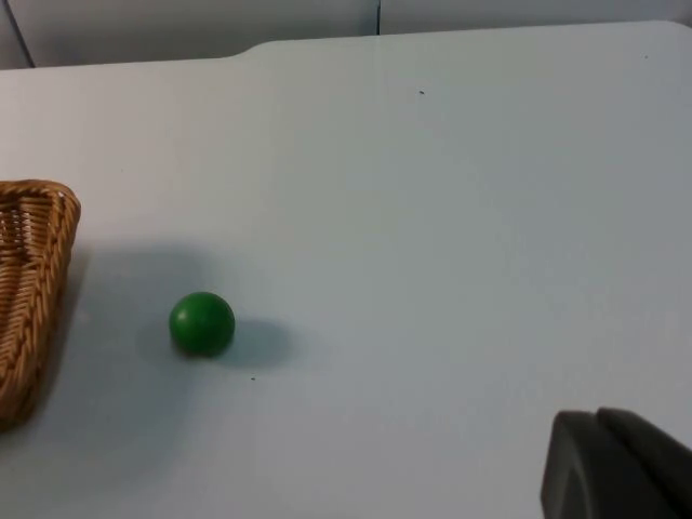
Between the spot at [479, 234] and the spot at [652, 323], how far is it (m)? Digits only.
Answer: 0.15
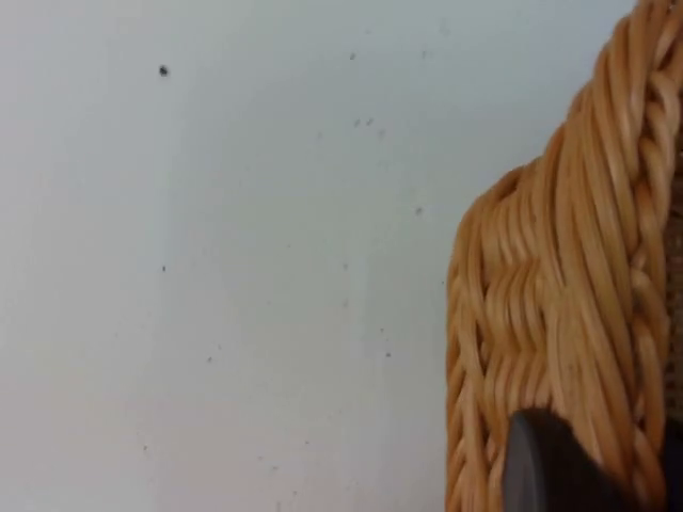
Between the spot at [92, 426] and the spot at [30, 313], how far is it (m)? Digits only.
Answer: 0.03
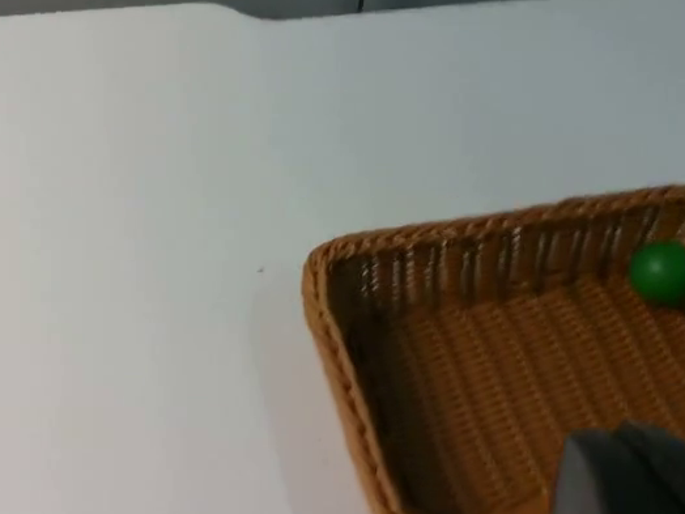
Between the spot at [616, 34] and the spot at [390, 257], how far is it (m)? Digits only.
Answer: 0.39
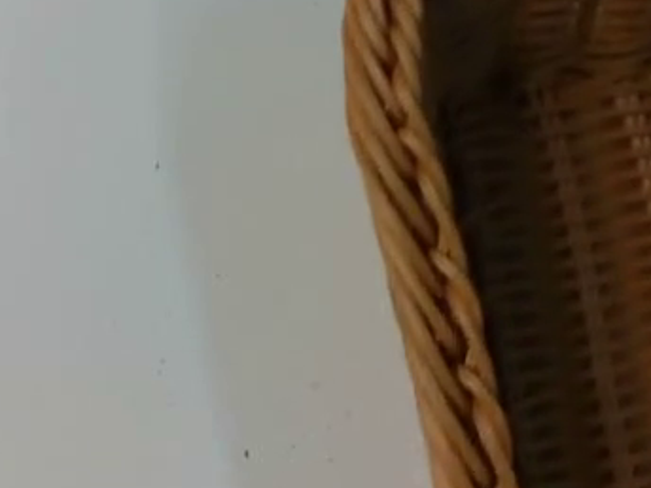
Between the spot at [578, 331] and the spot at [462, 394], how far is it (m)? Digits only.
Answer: 0.09
